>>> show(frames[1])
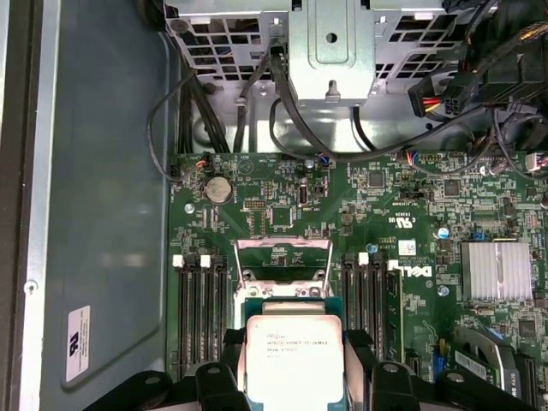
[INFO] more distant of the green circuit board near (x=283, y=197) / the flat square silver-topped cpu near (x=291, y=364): green circuit board
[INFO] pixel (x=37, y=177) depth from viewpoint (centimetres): 12.0
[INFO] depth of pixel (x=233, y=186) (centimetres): 26.8
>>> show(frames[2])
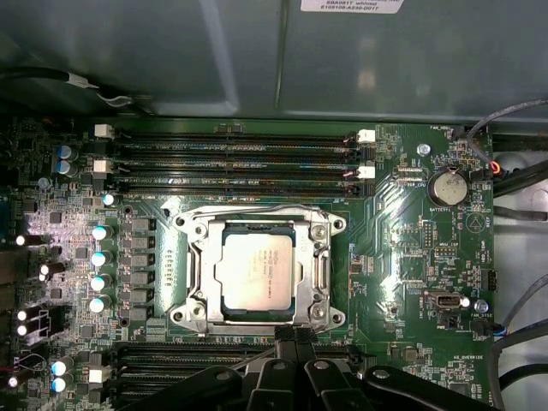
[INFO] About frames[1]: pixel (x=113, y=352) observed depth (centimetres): 18.5
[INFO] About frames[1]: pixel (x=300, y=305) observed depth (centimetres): 15.2
